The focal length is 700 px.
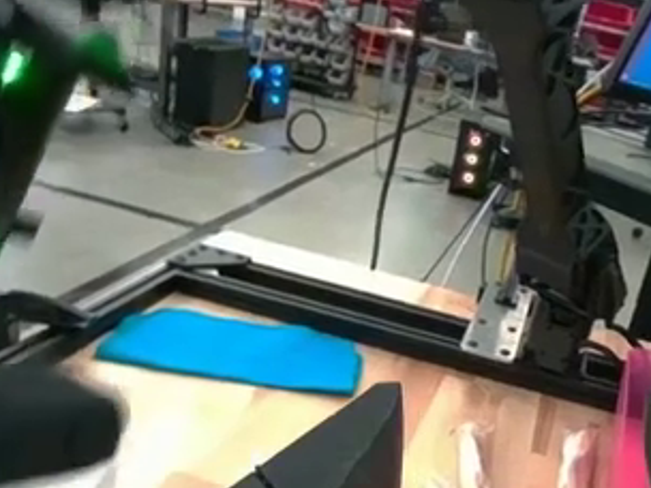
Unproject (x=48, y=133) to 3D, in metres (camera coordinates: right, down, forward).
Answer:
(-0.098, -0.039, 0.279)

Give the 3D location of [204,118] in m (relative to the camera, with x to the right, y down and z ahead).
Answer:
(-0.697, -0.744, 4.445)

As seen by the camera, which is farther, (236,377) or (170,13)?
(170,13)

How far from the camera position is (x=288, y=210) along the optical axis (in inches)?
139.96

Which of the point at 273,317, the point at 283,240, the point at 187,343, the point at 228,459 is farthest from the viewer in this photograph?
the point at 283,240

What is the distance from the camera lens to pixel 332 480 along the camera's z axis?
7.3 cm

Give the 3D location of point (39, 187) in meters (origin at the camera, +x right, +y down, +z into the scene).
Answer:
(-1.227, -0.240, 3.361)

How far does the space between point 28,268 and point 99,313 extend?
2.173 m

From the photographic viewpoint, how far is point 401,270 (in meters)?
3.034

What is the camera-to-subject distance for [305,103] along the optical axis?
18.216 ft

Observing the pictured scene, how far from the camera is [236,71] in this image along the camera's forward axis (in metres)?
4.522

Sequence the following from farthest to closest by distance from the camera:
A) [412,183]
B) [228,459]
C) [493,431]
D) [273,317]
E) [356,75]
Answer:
[356,75] → [412,183] → [273,317] → [493,431] → [228,459]

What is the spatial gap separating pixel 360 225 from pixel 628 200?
2640mm

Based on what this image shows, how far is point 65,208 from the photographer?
3.180 meters

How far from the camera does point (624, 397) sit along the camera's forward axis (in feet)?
1.710

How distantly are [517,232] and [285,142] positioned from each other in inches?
166.27

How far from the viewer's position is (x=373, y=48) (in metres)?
5.373

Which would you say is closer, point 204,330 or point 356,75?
point 204,330

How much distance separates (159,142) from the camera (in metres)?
4.279

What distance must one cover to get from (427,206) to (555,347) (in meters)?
3.372

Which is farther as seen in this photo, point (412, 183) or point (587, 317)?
point (412, 183)

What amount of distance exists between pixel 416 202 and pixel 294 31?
72.21 inches

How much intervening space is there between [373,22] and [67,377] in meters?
5.243
